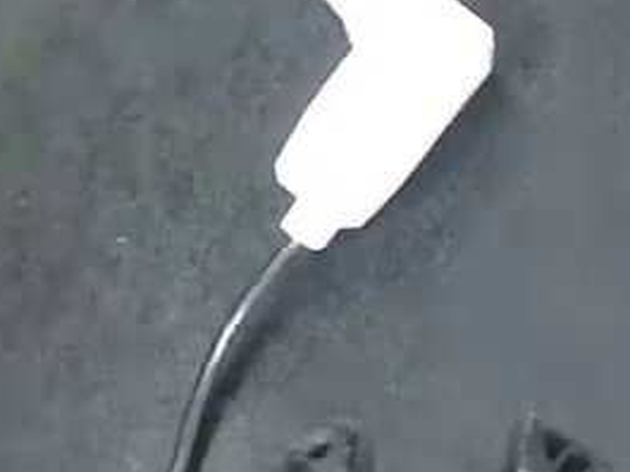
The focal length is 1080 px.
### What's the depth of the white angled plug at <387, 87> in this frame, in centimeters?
From where the picture was taken, the white angled plug at <387, 87> is about 21.3 centimeters away.

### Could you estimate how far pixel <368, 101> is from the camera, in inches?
Pixel <368, 101> sits 8.4 inches from the camera.

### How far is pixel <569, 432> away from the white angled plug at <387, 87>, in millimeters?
Pixel <569, 432> and the white angled plug at <387, 87> are 89 millimeters apart.

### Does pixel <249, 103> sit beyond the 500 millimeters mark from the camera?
no

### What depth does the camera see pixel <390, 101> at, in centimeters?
Pixel <390, 101> has a depth from the camera of 21.2 centimeters.

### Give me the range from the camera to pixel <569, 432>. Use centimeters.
The estimated depth of pixel <569, 432> from the camera is 23.8 centimeters.

